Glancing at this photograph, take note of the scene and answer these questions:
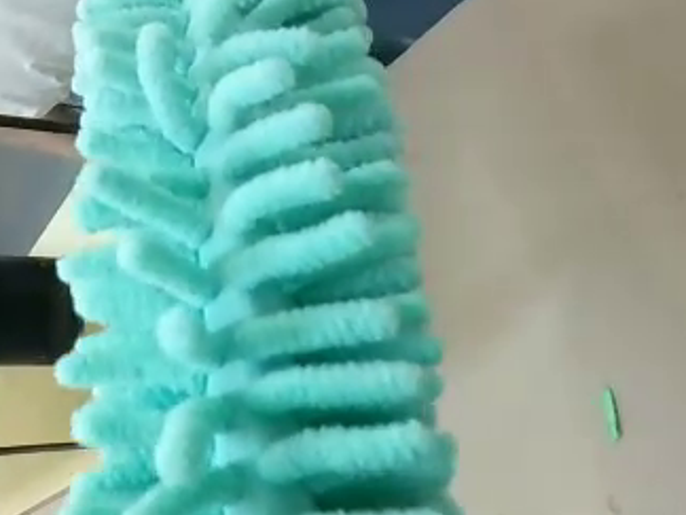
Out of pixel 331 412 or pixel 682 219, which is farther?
pixel 682 219

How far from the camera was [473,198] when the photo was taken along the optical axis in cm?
46.1

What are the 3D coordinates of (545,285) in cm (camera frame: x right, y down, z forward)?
(11.3, 1.4, 41.8)

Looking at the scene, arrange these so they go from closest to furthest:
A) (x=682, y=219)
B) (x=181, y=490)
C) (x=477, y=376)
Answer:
(x=181, y=490), (x=682, y=219), (x=477, y=376)

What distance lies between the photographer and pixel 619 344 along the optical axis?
14.92 inches

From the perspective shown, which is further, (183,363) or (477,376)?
(477,376)

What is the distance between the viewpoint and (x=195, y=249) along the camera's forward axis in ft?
0.385

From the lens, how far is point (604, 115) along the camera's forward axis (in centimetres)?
39.4

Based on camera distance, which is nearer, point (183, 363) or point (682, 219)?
point (183, 363)

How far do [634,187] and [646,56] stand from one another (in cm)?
7.0

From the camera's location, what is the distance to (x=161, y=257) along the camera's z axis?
0.112m

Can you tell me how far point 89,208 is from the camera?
119 mm

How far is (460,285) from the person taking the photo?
46.4cm

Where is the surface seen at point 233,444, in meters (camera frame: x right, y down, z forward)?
(-0.015, 0.026, 0.103)

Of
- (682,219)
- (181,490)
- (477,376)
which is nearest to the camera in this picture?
(181,490)

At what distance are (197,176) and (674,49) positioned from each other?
1.065 ft

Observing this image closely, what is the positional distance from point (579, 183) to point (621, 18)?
0.311 feet

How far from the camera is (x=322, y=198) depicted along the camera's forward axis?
0.367ft

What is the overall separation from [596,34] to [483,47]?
81 mm

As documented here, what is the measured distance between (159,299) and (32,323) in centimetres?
38.6

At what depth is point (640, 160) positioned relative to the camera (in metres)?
0.377

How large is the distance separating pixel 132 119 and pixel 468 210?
0.352 meters

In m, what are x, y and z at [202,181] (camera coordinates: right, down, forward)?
(-0.022, -0.012, 0.120)
